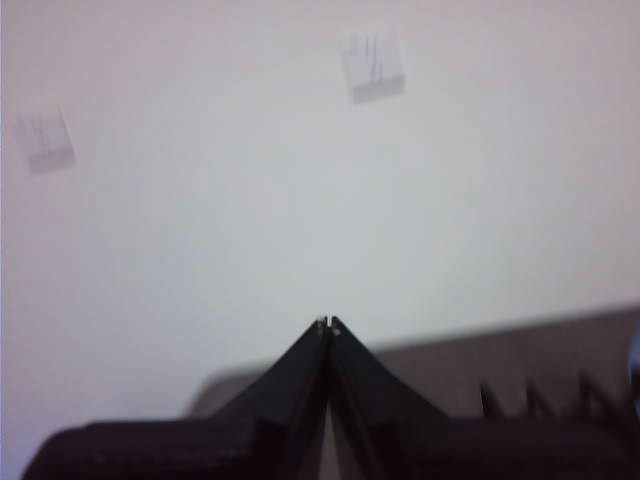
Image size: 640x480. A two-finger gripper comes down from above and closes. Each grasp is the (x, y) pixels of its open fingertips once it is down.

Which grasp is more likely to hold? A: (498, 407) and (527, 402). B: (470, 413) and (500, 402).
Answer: B

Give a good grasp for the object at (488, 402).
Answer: [[474, 415], [503, 410]]

